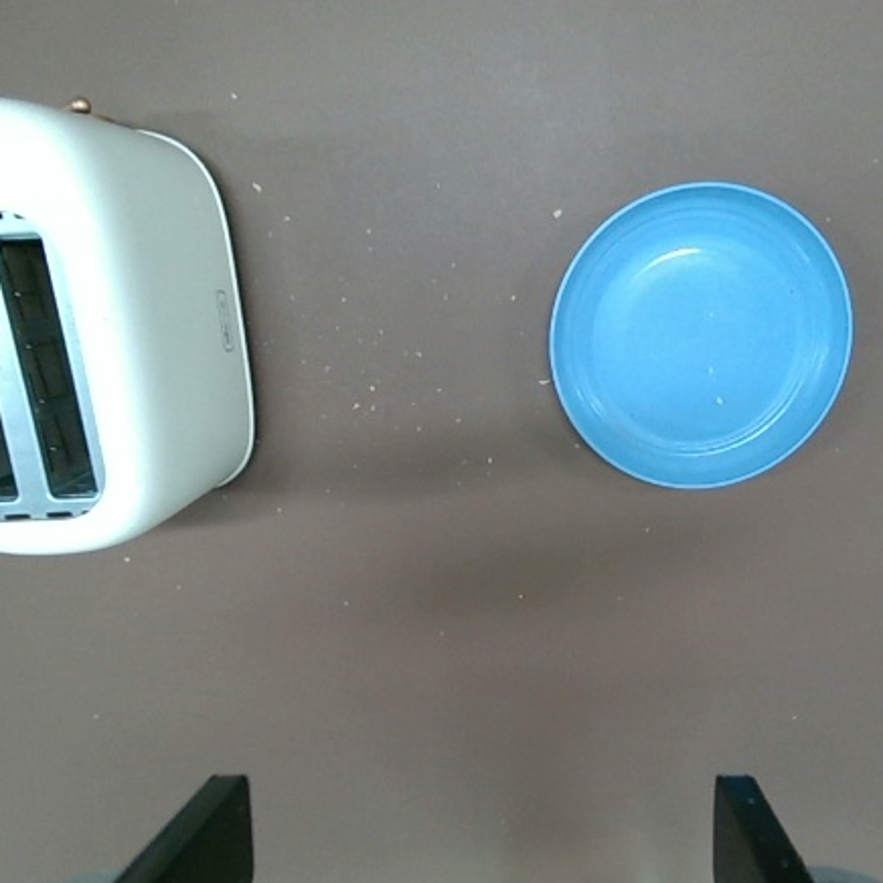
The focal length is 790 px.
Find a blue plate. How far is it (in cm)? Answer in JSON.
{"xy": [701, 323], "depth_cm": 52.7}
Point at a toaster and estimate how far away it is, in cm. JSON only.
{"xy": [67, 365], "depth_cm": 41.4}
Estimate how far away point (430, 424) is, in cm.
55.3
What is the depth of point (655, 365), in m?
0.535
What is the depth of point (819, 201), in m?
0.511
